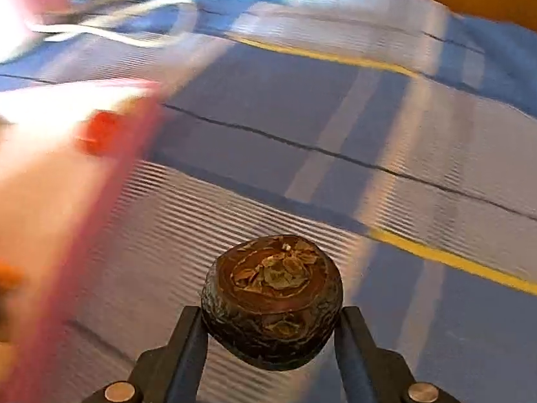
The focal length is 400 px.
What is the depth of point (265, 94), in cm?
27.8
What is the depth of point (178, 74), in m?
0.306
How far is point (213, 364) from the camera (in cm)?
15.0
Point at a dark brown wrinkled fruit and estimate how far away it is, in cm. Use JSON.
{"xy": [273, 294], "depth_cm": 11.1}
